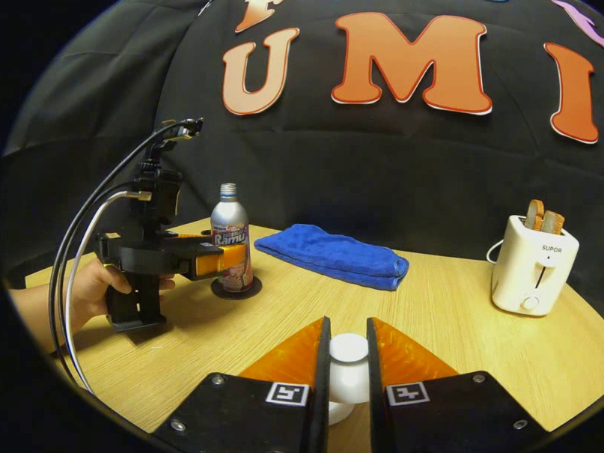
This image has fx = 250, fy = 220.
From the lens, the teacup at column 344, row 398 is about 8 cm away.
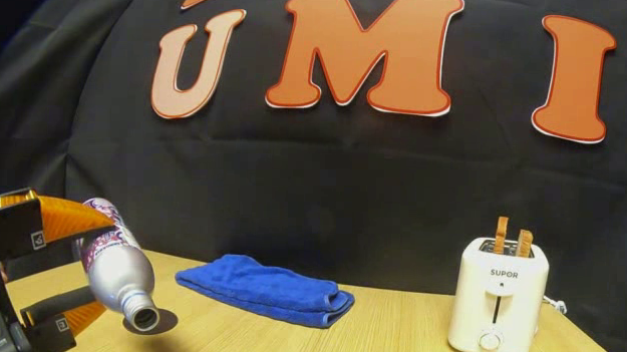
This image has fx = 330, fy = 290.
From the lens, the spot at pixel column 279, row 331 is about 45 cm away.
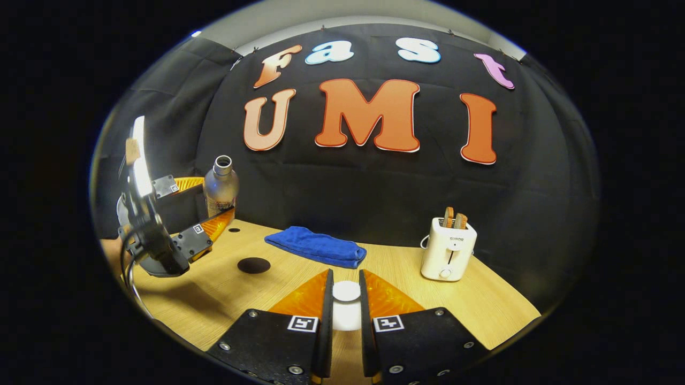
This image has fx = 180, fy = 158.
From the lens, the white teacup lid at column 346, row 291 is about 11 cm away.
